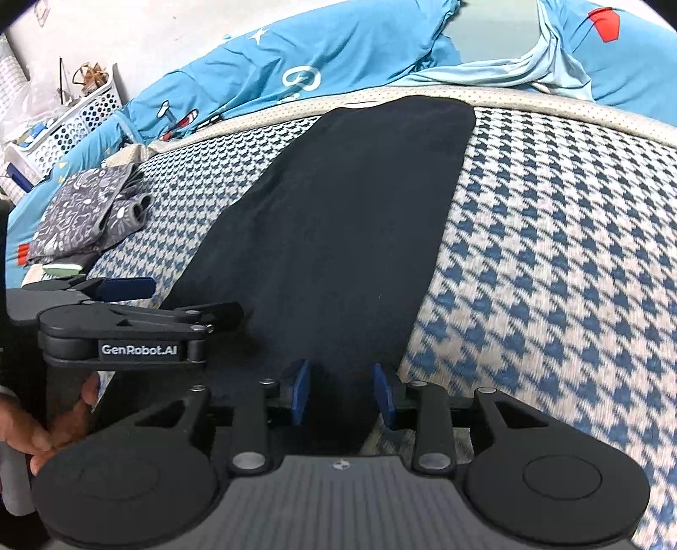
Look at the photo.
The camera is separated from the folded grey patterned garment near (85, 207) by 0.391 m.
The camera is separated from the spot at pixel (176, 220) by 0.373 m.
The camera is separated from the spot at pixel (166, 131) by 0.609 m.
The camera is separated from the spot at pixel (453, 189) by 0.229 m.
